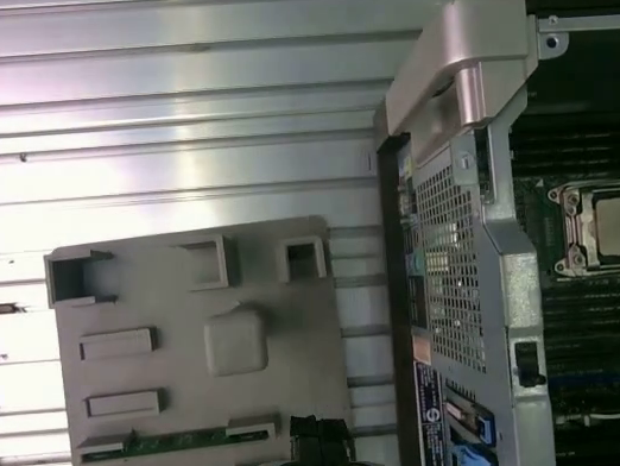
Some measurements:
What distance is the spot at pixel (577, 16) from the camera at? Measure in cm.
about 22.5 centimetres

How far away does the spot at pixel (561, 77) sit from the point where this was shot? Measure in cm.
about 31.6 centimetres

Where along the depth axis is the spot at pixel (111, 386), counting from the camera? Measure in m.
about 0.347 metres

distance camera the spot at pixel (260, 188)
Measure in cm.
about 37.7 centimetres

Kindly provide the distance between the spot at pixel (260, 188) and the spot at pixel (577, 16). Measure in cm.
about 23.1 centimetres

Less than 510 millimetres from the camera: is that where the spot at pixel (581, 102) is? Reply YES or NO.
YES

